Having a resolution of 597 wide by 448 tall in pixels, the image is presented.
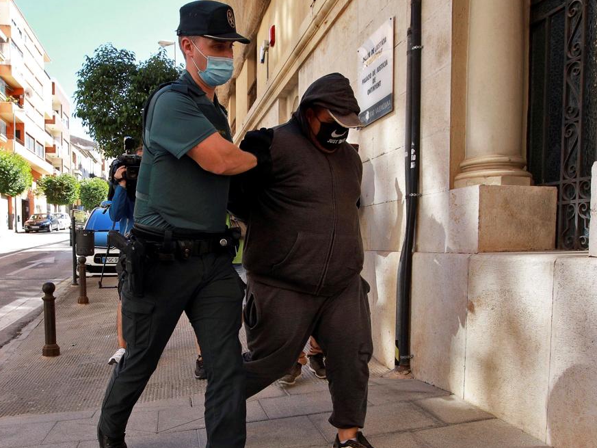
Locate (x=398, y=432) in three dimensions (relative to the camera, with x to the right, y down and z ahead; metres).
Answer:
(0.54, 1.13, 2.77)

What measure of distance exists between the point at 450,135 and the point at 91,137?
15.7 metres

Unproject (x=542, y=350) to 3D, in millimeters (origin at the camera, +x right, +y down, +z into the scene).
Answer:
(1243, 644, 2566)

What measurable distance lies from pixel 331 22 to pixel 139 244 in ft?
16.5

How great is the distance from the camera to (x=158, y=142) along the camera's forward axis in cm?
215

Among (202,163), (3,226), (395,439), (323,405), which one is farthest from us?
(3,226)

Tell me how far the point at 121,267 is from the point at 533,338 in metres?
2.07

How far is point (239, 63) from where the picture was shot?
1591 centimetres

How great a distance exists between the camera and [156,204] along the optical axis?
7.33 feet

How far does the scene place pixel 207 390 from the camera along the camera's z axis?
2186 millimetres

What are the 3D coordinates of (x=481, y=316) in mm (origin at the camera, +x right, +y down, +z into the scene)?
(1103, 555, 3050)

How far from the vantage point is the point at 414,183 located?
3.98m

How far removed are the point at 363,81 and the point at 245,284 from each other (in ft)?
11.2

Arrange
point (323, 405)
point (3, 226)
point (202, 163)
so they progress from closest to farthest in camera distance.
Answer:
point (202, 163) < point (323, 405) < point (3, 226)

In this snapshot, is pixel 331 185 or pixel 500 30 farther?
pixel 500 30

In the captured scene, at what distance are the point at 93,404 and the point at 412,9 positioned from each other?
3.75 meters

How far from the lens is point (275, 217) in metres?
2.43

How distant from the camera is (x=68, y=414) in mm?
3312

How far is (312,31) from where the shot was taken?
713 centimetres

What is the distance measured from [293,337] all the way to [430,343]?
5.24 ft

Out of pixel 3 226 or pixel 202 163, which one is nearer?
pixel 202 163

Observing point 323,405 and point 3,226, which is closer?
point 323,405

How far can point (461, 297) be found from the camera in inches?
129
